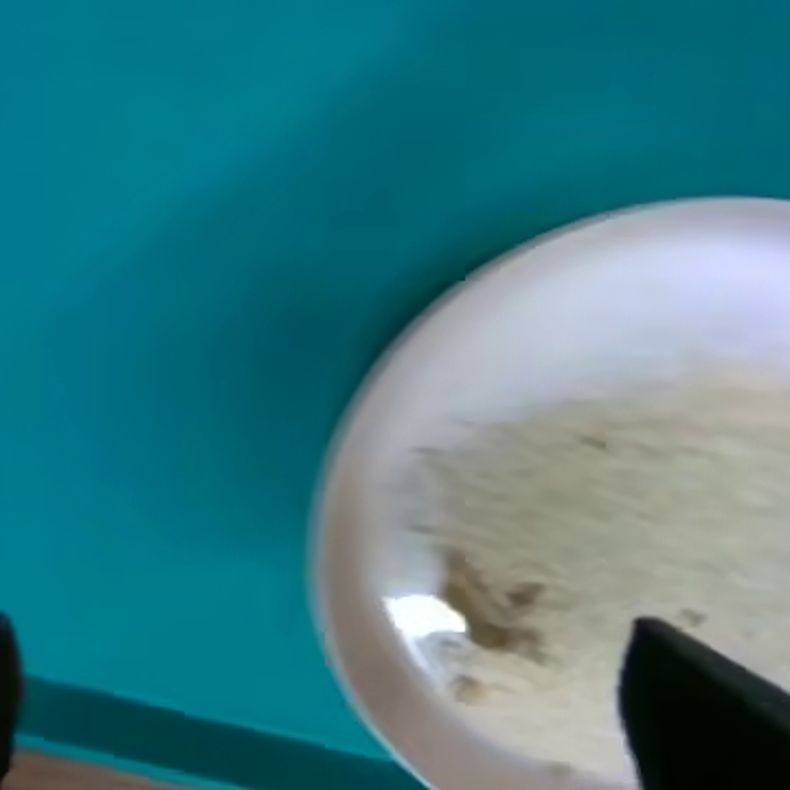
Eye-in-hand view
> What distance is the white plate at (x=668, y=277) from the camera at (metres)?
0.183 metres
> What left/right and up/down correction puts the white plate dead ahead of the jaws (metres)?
Right by 0.090 metres / up by 0.022 metres
